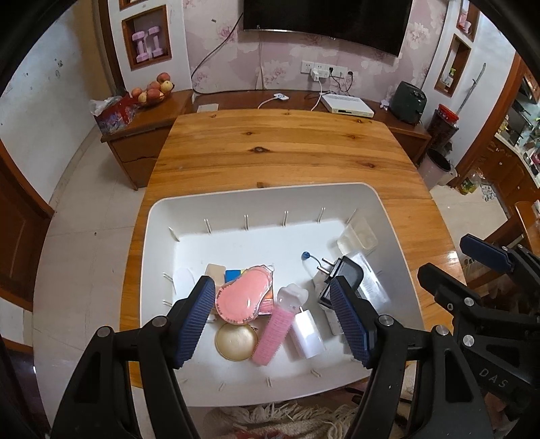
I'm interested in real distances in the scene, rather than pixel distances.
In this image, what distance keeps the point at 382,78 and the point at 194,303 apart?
180.3 centimetres

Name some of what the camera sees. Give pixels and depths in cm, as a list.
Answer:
- white bin (259, 211): 29.5 cm
- wooden table (270, 149): 43.4 cm

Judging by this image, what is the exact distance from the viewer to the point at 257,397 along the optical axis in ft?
0.526

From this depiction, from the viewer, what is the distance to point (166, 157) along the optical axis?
1.343 feet

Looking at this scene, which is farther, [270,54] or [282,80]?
[282,80]

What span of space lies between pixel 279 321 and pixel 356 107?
134.8cm

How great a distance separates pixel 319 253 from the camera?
312 mm

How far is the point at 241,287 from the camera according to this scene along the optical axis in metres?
0.210

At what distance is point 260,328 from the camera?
9.82 inches

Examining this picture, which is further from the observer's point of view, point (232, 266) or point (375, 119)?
point (375, 119)

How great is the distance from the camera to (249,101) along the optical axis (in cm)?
111.8

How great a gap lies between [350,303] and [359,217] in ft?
0.832

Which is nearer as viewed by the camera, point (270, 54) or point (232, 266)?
point (232, 266)

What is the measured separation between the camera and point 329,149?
449 millimetres

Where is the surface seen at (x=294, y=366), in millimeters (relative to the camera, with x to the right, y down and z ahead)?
(31, 184, 225)

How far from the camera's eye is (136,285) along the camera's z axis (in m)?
0.266

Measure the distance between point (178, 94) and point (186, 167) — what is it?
3.168ft

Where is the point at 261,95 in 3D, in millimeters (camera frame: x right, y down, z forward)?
(-65, -862, 1173)
